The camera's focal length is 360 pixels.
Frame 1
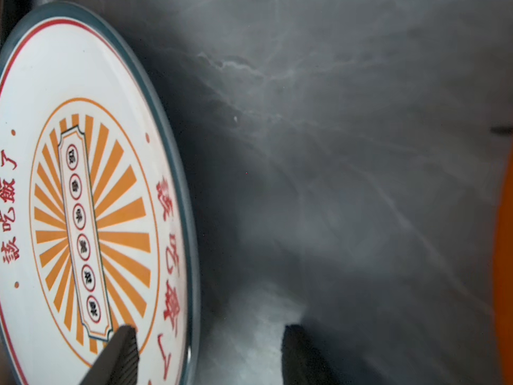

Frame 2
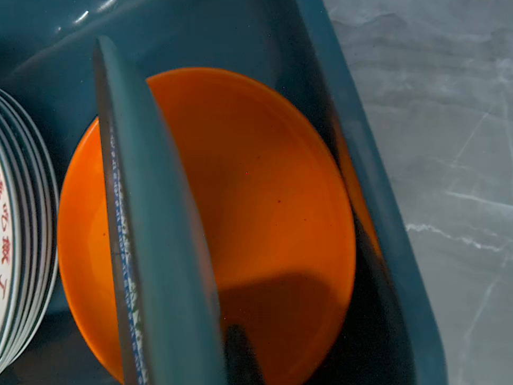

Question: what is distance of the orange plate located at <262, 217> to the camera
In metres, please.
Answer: About 0.165 meters.

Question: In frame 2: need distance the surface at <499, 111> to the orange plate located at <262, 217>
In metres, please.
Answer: Approximately 0.111 meters.

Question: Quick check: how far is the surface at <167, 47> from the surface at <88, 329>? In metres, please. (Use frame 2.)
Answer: Looks like 0.148 meters.

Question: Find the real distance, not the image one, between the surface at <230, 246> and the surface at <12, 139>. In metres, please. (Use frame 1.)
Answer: That's roughly 0.144 meters.

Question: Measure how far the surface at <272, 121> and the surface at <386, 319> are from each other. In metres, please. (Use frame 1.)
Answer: 0.052 meters

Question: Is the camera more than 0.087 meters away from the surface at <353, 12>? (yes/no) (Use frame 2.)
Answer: yes

